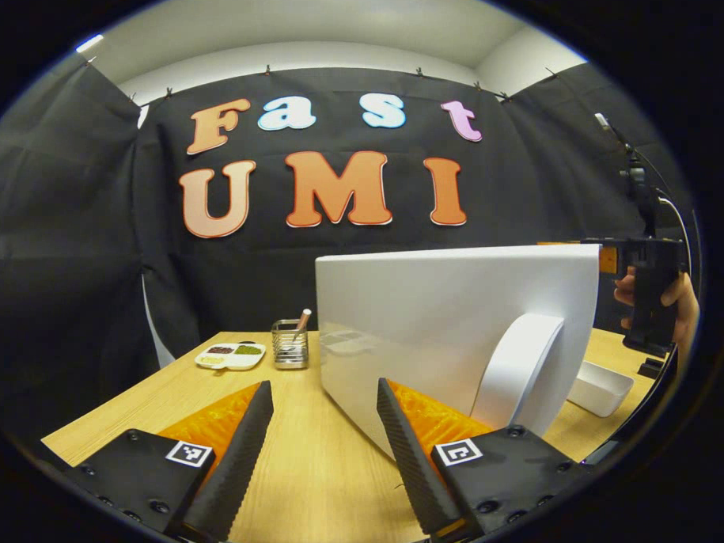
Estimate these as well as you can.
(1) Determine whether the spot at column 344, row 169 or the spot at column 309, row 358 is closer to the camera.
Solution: Pretty sure it's the spot at column 309, row 358.
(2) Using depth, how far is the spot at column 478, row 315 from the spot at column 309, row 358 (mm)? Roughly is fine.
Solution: 498 mm or so.
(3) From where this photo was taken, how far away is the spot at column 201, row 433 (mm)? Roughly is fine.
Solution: I'd say 69 mm.
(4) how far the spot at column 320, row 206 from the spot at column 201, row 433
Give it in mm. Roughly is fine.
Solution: I'd say 856 mm.
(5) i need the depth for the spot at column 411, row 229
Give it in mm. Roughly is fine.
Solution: The spot at column 411, row 229 sits about 903 mm away.
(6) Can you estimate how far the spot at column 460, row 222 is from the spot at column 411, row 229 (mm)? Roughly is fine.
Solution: Around 207 mm, point to point.
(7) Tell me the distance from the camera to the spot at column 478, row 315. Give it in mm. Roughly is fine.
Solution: 145 mm.
